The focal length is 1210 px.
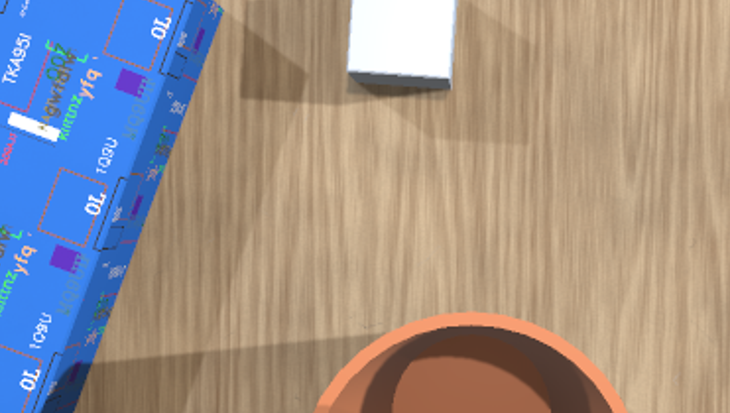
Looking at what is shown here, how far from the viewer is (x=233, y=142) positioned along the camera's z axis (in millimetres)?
382

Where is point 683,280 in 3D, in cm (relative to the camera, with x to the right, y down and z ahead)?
(10.0, 2.3, 36.9)

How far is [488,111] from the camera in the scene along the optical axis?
37.5 cm

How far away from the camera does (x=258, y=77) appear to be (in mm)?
382

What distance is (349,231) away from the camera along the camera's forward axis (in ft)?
1.242

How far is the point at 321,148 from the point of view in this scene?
1.246 ft

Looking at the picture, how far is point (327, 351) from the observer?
1.243 feet

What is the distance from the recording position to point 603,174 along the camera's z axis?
0.372 meters

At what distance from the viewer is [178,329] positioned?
383 mm

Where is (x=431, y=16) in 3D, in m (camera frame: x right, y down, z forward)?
(0.019, -0.054, 0.347)
